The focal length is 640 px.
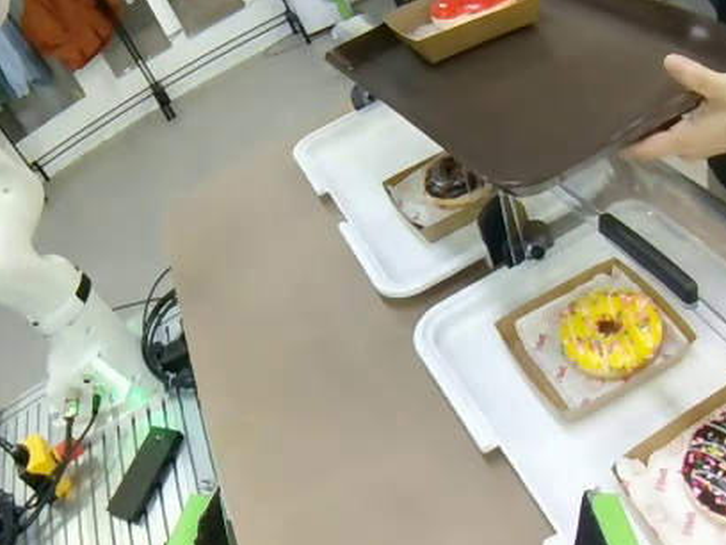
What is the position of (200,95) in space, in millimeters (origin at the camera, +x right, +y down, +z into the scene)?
(-1112, -1226, 4229)

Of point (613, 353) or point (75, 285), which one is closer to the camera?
point (613, 353)

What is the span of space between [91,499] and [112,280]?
2.125 m

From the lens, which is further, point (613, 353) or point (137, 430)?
point (137, 430)

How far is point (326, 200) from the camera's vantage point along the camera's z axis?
3.027ft

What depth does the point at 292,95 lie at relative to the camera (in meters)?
3.571

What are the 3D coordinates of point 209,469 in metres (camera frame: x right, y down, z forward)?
(-0.212, 0.267, 0.835)

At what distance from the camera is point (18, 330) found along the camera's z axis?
286.1 cm

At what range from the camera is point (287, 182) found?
1.006 metres

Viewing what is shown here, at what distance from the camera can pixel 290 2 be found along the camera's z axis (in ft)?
13.481

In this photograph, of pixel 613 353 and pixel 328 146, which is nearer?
pixel 613 353

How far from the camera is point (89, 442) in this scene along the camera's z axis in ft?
3.115

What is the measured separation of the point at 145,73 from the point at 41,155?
36.83 inches

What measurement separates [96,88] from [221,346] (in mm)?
3957

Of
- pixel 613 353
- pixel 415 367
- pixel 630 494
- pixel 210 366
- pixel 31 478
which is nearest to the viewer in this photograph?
pixel 630 494

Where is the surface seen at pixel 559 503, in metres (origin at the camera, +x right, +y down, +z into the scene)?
(0.157, 0.182, 0.473)

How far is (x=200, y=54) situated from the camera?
4.211 meters

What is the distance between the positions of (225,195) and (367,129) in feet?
0.856

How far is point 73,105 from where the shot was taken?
4082 mm

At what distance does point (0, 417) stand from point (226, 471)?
2.397 feet

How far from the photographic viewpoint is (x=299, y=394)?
26.53 inches

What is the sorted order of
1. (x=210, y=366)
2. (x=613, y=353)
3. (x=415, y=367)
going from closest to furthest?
1. (x=613, y=353)
2. (x=415, y=367)
3. (x=210, y=366)

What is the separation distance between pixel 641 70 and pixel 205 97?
3993mm
